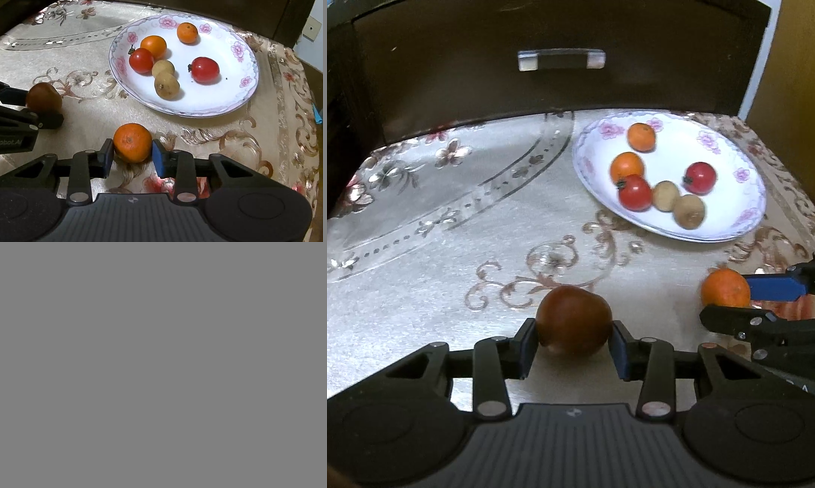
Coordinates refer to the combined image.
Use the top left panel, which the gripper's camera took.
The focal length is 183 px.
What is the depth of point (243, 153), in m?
0.156
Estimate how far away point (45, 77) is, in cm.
23.4
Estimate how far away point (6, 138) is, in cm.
8.9
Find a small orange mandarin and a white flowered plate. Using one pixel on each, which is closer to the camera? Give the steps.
Small orange mandarin: pixel (132, 142), depth ≈ 12.8 cm
White flowered plate: pixel (219, 43), depth ≈ 23.4 cm
Compare the depths: 12.8 < 23.4
Closer to the camera: small orange mandarin
